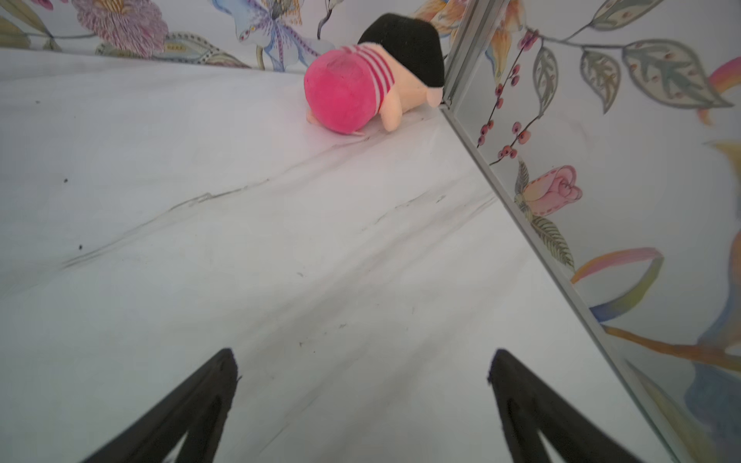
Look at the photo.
1. Estimate the sideways and vertical offset of the pink plush toy @ [382, 76] from the gripper's line of sight. Reply in plain English.
Needs 3 cm right and 9 cm up to point at the pink plush toy @ [382, 76].
2. Forward distance along the approach axis, fingertips to the pink plush toy @ [382, 76]? Tell me briefly.
24 cm ahead.
